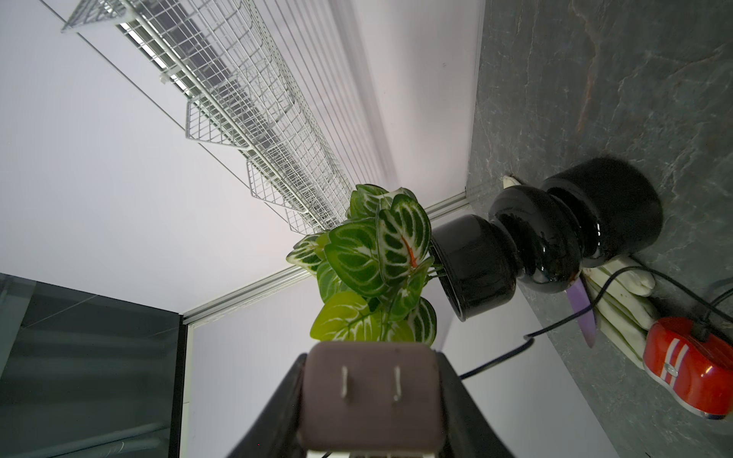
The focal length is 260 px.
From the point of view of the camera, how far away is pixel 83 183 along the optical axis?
38.9cm

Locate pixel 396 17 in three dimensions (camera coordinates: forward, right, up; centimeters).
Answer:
(34.8, 3.9, 25.9)

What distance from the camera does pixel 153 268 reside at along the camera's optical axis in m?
0.595

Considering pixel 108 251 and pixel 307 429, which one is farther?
pixel 108 251

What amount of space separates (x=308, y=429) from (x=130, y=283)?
781mm

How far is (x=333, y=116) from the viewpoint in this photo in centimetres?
44.1

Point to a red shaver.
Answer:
[690, 380]

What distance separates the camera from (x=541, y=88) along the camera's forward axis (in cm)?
29.1

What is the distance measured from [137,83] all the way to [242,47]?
13.2cm

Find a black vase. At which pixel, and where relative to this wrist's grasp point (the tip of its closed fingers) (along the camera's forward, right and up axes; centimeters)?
(555, 245), offset (12.0, 15.6, 3.2)

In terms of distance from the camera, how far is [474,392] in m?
0.556

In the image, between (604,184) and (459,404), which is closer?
(459,404)

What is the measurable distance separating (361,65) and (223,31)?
0.182m

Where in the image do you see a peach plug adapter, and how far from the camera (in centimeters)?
[370, 391], 7.2 centimeters

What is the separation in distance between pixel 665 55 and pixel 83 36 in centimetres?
51.1

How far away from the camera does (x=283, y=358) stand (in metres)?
0.708

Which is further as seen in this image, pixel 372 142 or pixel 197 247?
pixel 197 247

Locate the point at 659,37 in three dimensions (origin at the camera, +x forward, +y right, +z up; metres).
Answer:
(0.171, 0.195, 0.115)

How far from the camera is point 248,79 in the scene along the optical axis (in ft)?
1.127

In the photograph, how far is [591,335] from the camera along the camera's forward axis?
1.112 ft
